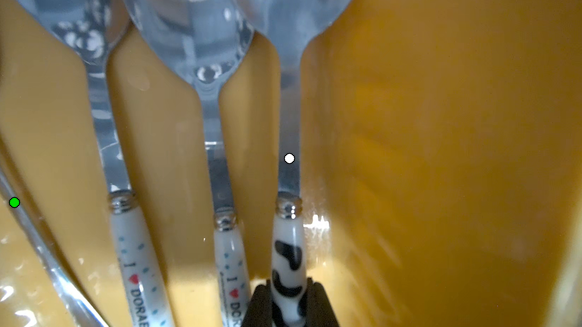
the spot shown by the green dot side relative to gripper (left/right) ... left
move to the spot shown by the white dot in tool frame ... right by 0.2 cm, then up by 5.4 cm, then forward by 0.5 cm
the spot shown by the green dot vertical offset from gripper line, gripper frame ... up by 3.8 cm
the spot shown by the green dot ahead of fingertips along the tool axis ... 0.5 cm
